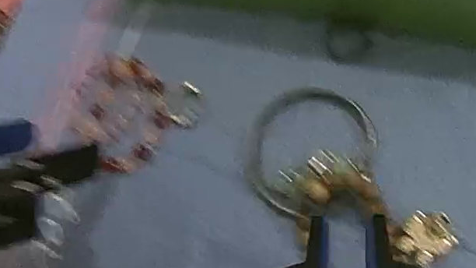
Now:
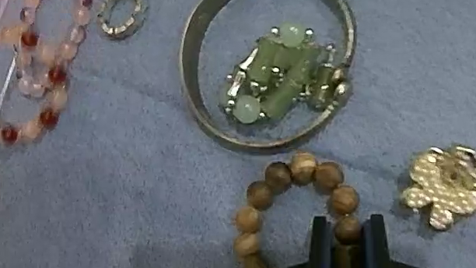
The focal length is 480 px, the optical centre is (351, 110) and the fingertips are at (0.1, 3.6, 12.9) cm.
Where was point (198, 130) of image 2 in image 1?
[258, 201]
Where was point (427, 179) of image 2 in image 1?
[414, 232]
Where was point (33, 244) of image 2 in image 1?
out of view
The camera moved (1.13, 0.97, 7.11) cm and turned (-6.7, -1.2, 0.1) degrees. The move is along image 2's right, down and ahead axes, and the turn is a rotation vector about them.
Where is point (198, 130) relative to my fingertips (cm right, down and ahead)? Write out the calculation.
Match in image 1: (258, 201)
Lens distortion: small
Without the rotation = (258, 201) rotated by (6.7, 1.2, -0.1) degrees = (270, 144)
Parallax in x = 270 - 198 = 72 px
Pixels from centre = 270 - 351 = -81 px
Depth = (focal length · move right - pixels from centre · move ahead) / parallax = (480 · 1.13 - (-81) · 7.11) / 72 = (542.4 - (-575.91)) / 72 = 1118.31 / 72 = 15.5 cm
Right of the camera ≈ -5.2 cm
Down from the camera ≈ 0.7 cm
From the fingertips = (right, down, depth) - fingertips = (-5.2, 0.7, 15.5) - (0.1, 3.6, 12.9) = (-5.3, -2.9, 2.6) cm
Between the fingers? no
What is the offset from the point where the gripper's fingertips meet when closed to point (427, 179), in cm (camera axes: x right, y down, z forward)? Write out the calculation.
Match in image 1: (414, 232)
Lens distortion: small
Without the rotation = (414, 232) rotated by (6.7, 1.2, -0.1) degrees = (423, 174)
Parallax in y = 174 - 179 = -5 px, too small to triangulate
Depth by eye ≈ 12.4 cm
Right of the camera = (x - centre x) · depth / focal length = (427 - 351) · 12.4 / 480 = 2.0 cm
Down from the camera = (y - centre y) · depth / focal length = (179 - 110) · 12.4 / 480 = 1.8 cm
From the fingertips = (right, down, depth) - fingertips = (2.0, 1.8, 12.4) - (0.1, 3.6, 12.9) = (1.9, -1.8, -0.5) cm
Between the fingers? no
